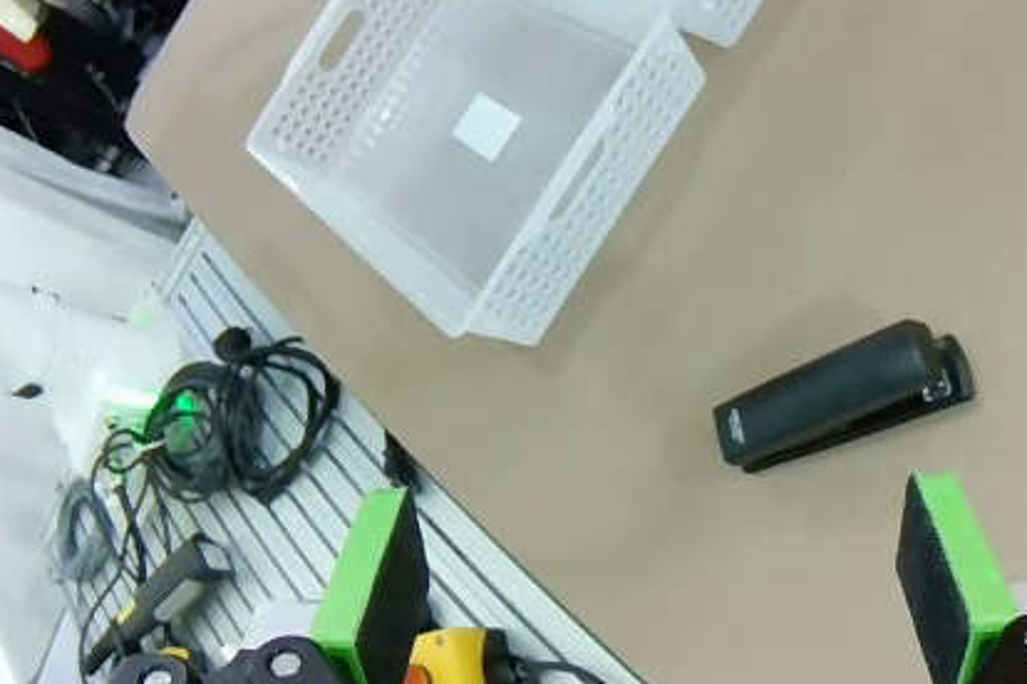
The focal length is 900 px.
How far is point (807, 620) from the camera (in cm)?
40.2
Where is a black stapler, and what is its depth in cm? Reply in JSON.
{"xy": [847, 392], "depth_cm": 38.1}
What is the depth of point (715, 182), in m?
0.506
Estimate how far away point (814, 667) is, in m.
0.392
